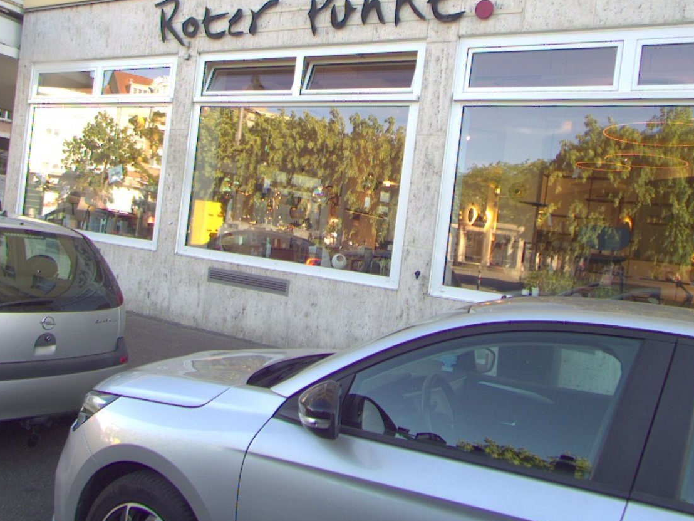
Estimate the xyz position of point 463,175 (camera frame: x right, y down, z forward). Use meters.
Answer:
(1.27, -0.90, 6.83)

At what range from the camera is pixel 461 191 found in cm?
683

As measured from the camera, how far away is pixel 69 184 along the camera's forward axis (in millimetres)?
10727

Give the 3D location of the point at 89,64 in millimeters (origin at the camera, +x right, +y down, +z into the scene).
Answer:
(-3918, -2877, 9220)

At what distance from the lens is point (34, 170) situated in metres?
10.0

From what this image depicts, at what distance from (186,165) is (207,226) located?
90 centimetres

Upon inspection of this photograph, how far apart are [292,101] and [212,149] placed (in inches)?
68.4

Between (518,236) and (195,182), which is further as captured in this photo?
(518,236)

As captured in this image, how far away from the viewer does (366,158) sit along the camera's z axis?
12.5m

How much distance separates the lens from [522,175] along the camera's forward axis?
1142 cm

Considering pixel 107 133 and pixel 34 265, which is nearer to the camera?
pixel 34 265

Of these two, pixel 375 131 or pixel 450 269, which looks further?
pixel 375 131

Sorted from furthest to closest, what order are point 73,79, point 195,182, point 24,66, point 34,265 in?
point 73,79 → point 24,66 → point 195,182 → point 34,265

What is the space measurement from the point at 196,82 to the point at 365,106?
2.63 m

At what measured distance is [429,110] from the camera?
6.53m

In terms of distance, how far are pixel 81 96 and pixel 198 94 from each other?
3.81 m

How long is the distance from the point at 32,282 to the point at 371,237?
31.2 ft

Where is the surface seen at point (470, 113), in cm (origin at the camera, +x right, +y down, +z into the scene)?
(134, -154, 676)

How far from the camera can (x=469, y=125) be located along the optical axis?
686cm

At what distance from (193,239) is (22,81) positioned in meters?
4.39

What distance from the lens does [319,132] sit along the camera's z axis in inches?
625

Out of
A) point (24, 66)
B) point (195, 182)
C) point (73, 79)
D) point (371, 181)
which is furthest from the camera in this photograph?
point (371, 181)

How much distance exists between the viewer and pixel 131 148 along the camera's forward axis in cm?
1505
